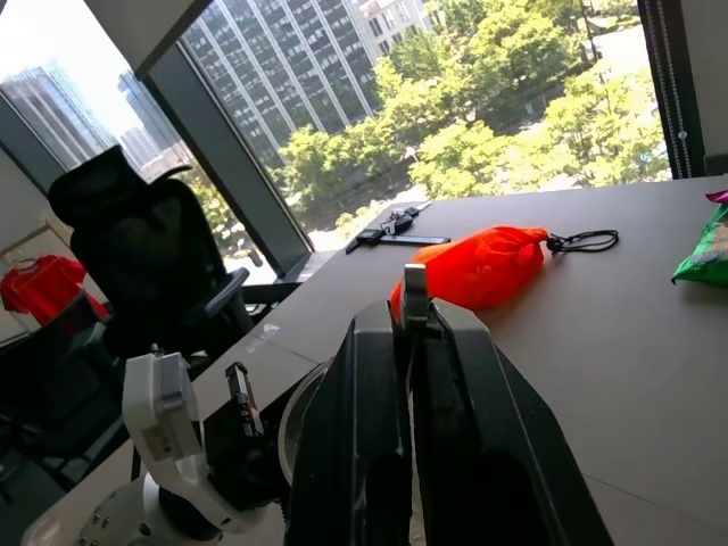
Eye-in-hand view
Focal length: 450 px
Tell me the distance between the camera and point <314, 429>. In cm, please. -> 6.5
I need to know: is point <664, 34> nearer the camera than point <503, 377> is? -> no
How far from the camera would you say point <71, 502> is, in cm? -> 63.4
Depth estimate for point <452, 346>, please. In cm, please. -> 7.5
Quick one: point <519, 299> nearer the lens than point <470, 389>? -> no
If you measured straight from point <314, 429> to point <664, 34> with a ruler, what would you get, in cm? -> 82.5
